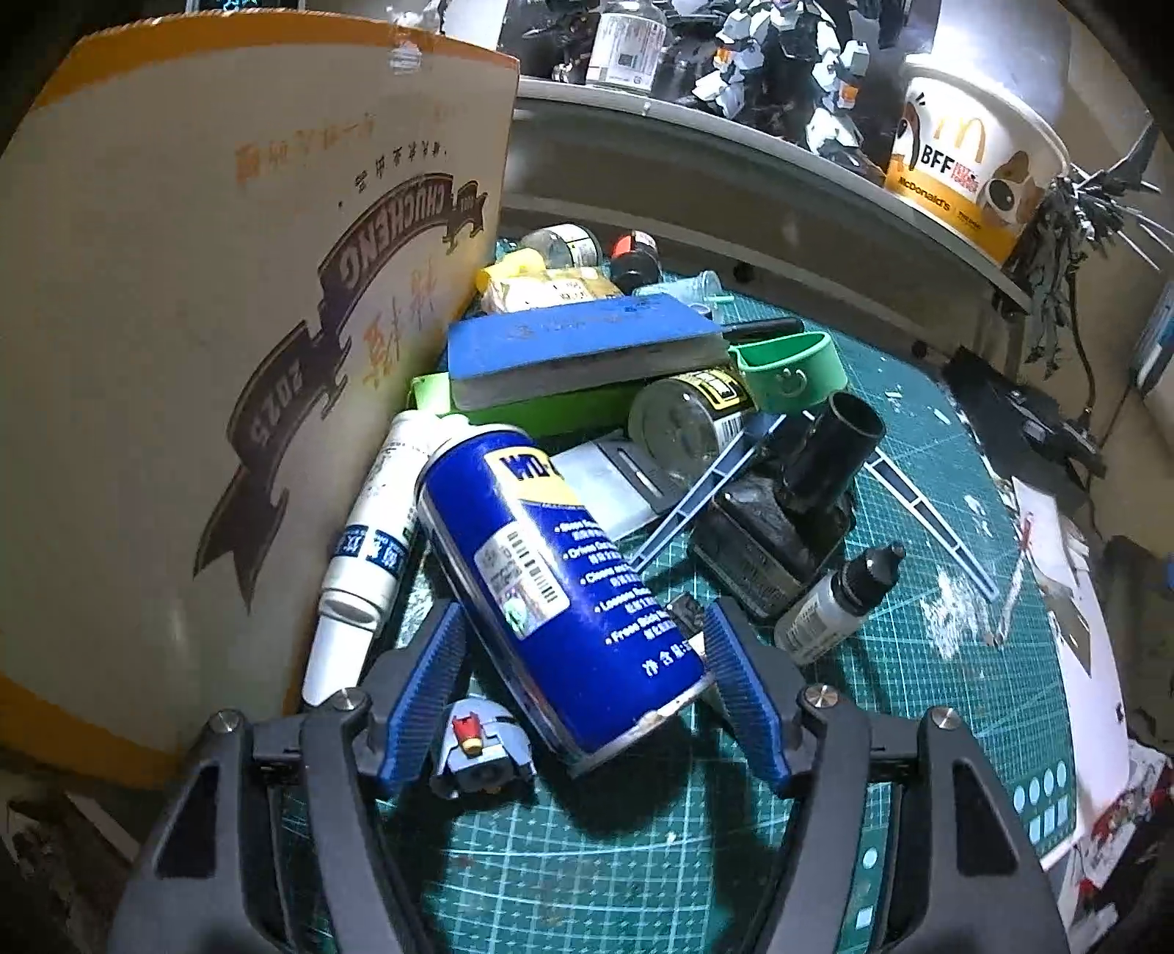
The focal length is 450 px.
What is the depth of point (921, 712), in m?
0.13
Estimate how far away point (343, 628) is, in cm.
10.9
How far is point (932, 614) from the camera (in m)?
0.17
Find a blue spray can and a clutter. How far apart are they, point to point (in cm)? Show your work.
Blue spray can: pixel (585, 647), depth ~ 9.6 cm
Clutter: pixel (483, 746), depth ~ 9.4 cm
Offset in the image plane ~ 3.6 cm
Depth offset = 9.6 - 9.4 = 0.2 cm
Total distance = sqrt(offset in the image plane**2 + depth offset**2) = sqrt(3.6**2 + 0.2**2) = 3.6 cm
